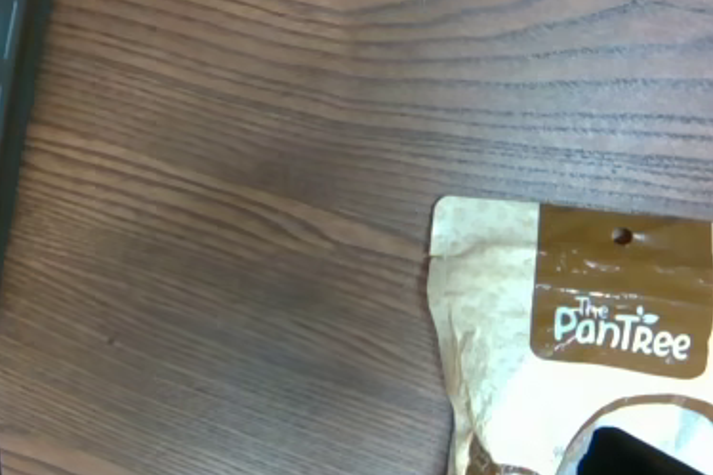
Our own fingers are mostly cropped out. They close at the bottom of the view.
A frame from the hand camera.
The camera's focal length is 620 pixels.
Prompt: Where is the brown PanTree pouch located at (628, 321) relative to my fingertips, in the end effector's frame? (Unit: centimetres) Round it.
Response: right: 14; down: 7; forward: 14

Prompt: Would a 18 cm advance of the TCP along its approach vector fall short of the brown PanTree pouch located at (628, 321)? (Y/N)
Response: N.

